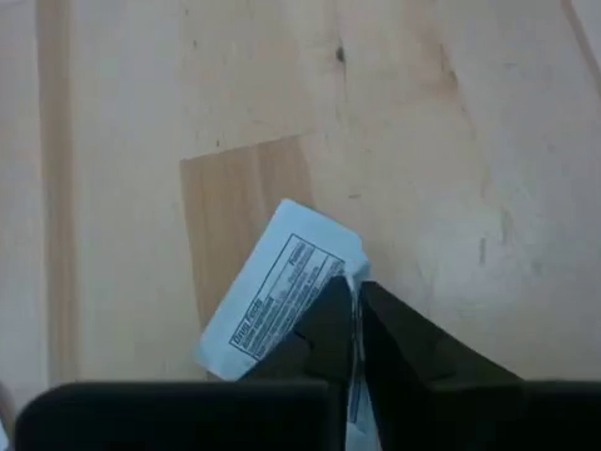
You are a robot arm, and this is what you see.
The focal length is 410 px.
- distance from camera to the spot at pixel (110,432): 1.4 inches
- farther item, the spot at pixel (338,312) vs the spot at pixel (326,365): the spot at pixel (338,312)
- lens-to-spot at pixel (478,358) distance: 2.5 inches
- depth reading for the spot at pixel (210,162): 4.9 inches
